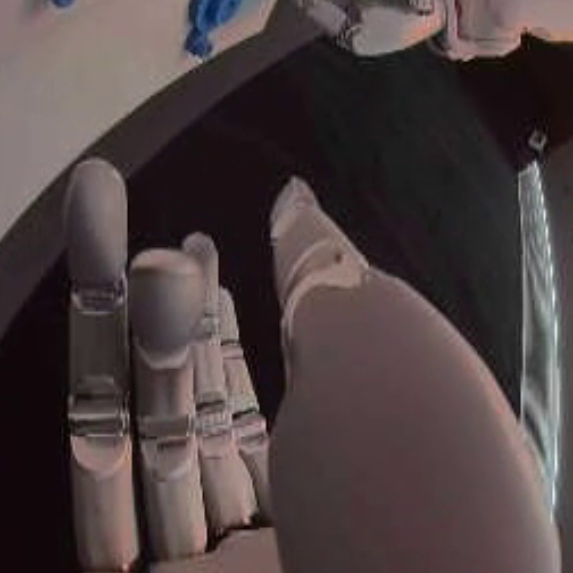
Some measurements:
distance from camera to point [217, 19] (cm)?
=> 23.9 cm.
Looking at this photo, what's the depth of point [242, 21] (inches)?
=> 12.5 in.
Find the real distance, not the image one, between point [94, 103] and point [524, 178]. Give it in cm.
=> 334.4 cm.
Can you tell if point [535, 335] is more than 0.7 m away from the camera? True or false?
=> True.
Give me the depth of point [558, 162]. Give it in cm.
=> 198.1 cm.
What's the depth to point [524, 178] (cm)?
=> 238.0 cm.
